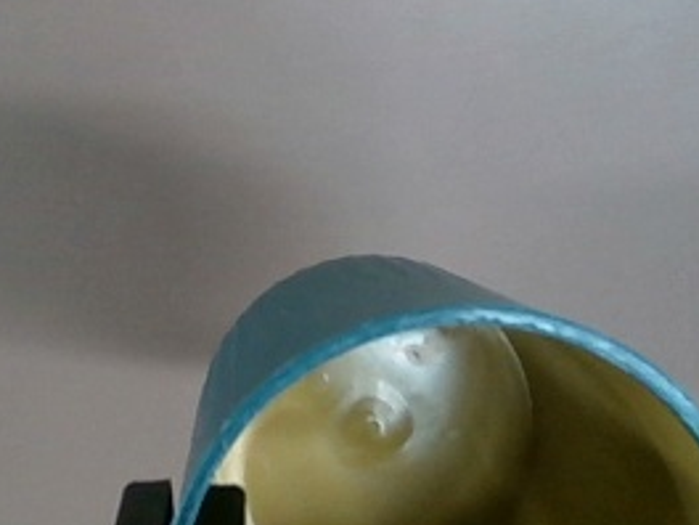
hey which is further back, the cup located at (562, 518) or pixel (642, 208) pixel (642, 208)
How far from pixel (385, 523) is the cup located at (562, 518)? 4 centimetres
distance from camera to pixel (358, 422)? 22 centimetres
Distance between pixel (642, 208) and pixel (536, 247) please 4 centimetres
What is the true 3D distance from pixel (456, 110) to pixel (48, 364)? 17 centimetres
